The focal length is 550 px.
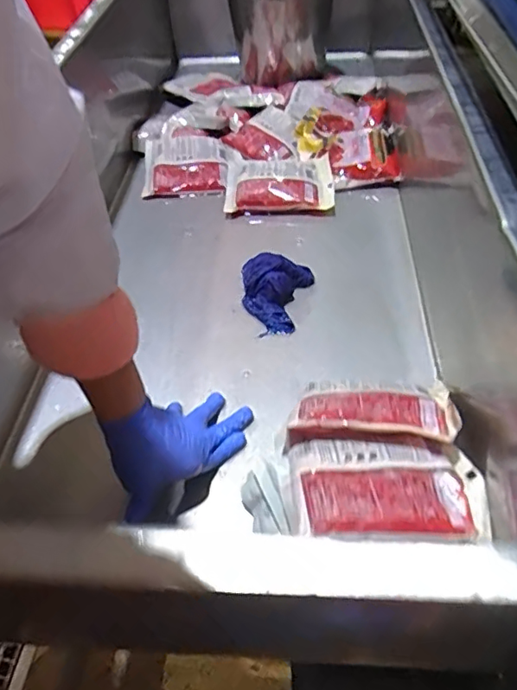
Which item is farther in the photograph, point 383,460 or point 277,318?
point 277,318

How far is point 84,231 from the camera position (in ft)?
1.241

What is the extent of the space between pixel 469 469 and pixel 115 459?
0.297 metres

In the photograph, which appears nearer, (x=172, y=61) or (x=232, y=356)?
(x=232, y=356)

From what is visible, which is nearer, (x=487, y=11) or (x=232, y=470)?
(x=232, y=470)

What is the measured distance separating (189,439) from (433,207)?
1.608 feet

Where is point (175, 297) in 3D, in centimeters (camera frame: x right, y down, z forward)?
(-11.1, -6.4, 72.8)

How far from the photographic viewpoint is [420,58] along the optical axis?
114.2cm

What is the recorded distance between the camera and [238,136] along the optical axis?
39.01 inches

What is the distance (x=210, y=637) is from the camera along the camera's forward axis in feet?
1.425

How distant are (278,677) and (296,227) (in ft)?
2.273

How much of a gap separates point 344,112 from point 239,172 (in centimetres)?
24.7

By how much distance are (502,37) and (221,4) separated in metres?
0.831

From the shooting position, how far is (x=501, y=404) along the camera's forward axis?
19.06 inches

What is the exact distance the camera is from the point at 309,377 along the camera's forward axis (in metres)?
0.621

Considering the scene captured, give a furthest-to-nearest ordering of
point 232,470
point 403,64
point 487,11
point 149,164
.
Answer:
point 403,64, point 149,164, point 487,11, point 232,470

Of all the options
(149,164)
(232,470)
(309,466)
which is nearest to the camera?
(309,466)

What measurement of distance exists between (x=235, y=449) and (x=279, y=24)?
0.904 meters

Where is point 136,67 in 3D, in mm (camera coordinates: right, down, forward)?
(-274, -621, 1222)

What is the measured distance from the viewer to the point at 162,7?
120.1 cm

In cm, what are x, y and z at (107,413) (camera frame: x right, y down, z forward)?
(-12.5, 5.7, 45.3)

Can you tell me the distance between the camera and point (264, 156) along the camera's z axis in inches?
37.07

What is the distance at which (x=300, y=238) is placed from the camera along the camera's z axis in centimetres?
79.1
